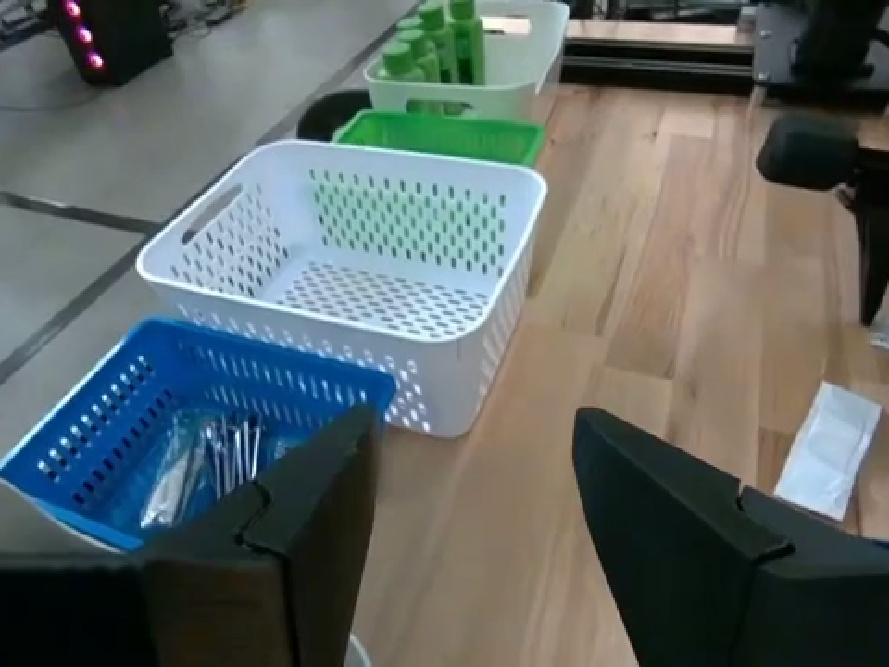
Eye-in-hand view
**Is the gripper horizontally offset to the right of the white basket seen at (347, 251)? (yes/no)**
Yes

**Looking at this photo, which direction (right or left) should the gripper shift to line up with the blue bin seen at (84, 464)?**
Left

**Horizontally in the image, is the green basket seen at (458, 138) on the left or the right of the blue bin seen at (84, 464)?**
Right

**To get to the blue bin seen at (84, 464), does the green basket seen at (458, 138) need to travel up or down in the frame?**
Down

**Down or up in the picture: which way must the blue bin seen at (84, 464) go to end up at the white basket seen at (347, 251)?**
Up

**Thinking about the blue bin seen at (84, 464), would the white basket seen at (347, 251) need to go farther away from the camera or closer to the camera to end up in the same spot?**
Closer

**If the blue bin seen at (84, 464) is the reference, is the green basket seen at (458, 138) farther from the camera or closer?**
Farther

